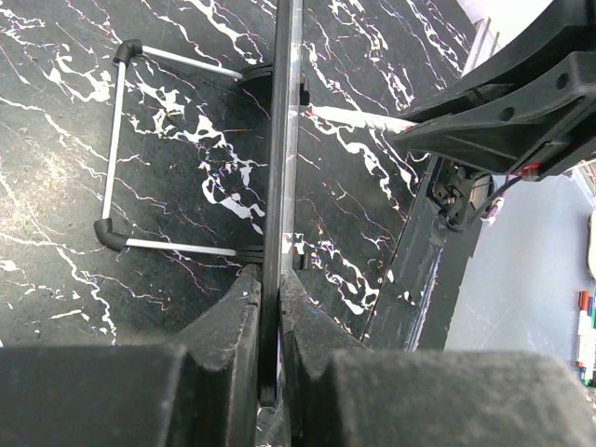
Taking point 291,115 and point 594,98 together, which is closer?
point 291,115

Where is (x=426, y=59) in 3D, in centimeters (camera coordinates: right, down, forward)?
(17.2, -22.2, 55.5)

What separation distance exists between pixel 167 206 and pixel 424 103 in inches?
7.74

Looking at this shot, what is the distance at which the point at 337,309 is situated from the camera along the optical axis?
0.386m

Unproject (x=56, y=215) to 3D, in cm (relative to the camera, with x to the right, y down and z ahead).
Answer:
(-15.7, -0.5, 25.1)

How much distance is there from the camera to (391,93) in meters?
0.494

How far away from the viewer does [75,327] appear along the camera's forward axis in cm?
24.8

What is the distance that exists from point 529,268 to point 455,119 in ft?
1.598

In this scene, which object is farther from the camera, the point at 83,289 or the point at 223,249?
the point at 223,249

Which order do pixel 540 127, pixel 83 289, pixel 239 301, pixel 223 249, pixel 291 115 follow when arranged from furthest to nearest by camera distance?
pixel 223 249, pixel 83 289, pixel 540 127, pixel 291 115, pixel 239 301

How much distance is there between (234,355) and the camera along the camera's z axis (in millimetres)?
69

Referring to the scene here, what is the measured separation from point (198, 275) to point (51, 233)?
105 millimetres

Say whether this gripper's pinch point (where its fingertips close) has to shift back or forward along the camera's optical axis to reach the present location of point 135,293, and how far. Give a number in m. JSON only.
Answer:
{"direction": "forward", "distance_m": 0.125}

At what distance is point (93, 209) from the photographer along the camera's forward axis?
26.6 centimetres

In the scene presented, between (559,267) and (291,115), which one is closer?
(291,115)

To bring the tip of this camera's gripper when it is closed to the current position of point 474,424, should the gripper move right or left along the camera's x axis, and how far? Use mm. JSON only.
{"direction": "right", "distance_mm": 24}

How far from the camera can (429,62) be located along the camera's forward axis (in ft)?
1.838

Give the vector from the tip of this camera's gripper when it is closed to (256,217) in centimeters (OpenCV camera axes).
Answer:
(-2.5, -2.4, 19.7)

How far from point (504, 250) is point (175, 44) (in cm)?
52.3

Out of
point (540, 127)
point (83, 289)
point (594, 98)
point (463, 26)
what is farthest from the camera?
point (463, 26)

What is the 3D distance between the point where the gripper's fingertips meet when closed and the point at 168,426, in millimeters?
118

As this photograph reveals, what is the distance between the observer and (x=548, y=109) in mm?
206

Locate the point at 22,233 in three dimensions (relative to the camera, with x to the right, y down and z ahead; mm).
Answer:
(-171, 6, 238)

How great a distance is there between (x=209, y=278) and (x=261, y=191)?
9.1 cm

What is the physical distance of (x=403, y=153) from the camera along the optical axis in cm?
48.8

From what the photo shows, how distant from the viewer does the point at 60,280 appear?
0.809 feet
